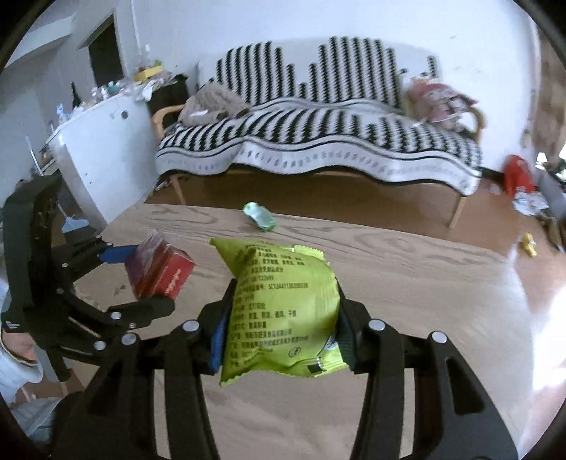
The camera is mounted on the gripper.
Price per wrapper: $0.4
Between the green bag near (283, 311) and the green wrapper near (260, 217), what's closest to the camera? Format: JSON
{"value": "green bag"}
How far apart, point to point, are the green wrapper near (260, 217) and the spot at pixel (176, 133)? Answer in cm. Format: JSON
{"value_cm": 91.4}
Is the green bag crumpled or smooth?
crumpled
Find the distance between the spot at pixel (347, 109) and the camera. Answer in cm. Format: JSON
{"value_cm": 99.9}
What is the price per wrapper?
$0.4
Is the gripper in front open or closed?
It is partly closed around a green bag.
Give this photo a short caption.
Robot grippers holding crumpled packages over a table
